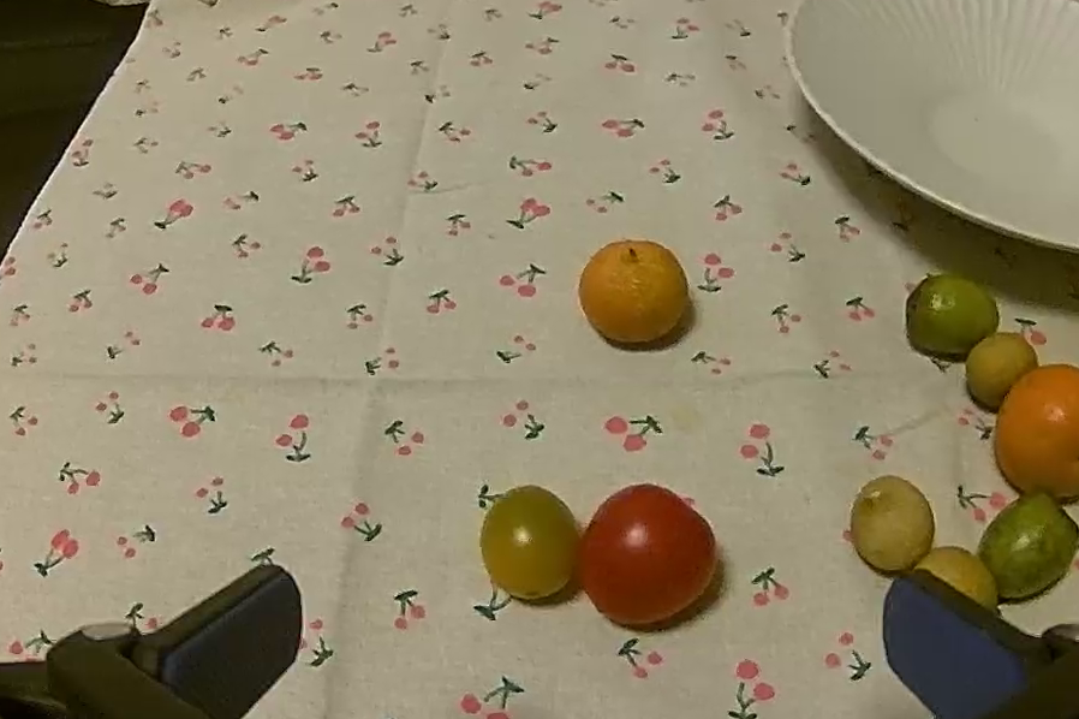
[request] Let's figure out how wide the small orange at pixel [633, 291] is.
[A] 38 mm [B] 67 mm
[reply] A
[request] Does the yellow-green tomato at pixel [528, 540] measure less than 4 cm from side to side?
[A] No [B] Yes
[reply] B
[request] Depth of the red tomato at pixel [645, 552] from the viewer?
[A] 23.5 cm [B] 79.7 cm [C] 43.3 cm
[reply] A
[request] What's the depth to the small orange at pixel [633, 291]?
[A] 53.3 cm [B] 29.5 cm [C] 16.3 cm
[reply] B
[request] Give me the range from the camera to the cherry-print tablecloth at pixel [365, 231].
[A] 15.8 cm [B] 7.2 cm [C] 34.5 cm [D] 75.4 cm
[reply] C
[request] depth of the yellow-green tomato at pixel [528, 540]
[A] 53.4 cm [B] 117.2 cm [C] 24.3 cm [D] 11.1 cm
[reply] C
